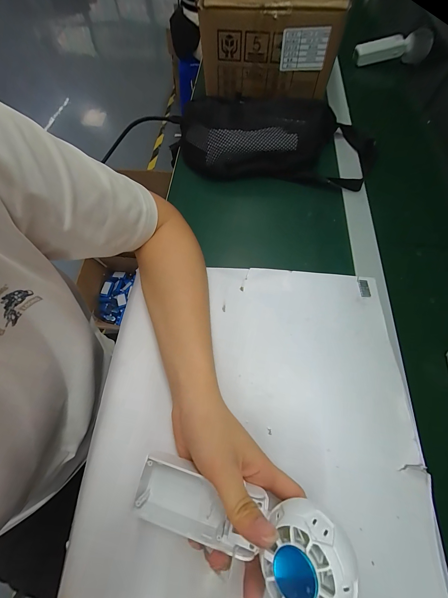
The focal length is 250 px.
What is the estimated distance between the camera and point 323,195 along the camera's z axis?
0.425 meters

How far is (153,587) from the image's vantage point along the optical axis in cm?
22.9

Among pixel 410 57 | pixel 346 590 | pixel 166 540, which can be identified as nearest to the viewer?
pixel 346 590

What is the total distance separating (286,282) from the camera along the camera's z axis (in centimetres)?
34.3

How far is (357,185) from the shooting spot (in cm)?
40.9

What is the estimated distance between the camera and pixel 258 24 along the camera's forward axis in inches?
14.16

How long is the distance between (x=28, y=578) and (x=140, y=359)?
0.393m

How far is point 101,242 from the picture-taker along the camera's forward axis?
0.251 m

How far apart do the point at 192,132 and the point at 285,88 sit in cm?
18.3

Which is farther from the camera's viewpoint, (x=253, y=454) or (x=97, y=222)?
(x=97, y=222)

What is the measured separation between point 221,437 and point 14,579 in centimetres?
45.5

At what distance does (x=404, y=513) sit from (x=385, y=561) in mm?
43

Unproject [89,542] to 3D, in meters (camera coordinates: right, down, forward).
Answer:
(-0.132, 0.238, 0.248)

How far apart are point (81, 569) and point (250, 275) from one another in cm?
35.3

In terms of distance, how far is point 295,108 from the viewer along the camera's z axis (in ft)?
1.355

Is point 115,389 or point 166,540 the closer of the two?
point 166,540

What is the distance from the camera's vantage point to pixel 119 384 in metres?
0.306

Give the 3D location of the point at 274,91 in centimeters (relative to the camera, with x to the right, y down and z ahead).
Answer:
(9.1, -37.6, 45.7)

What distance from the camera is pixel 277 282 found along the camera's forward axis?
1.128 ft

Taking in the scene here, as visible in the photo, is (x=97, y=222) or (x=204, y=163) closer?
(x=97, y=222)

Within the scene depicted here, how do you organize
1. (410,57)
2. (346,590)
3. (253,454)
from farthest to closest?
(410,57) → (253,454) → (346,590)

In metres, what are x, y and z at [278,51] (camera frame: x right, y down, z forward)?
(0.086, -0.390, 0.399)

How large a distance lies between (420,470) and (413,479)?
0.010 m
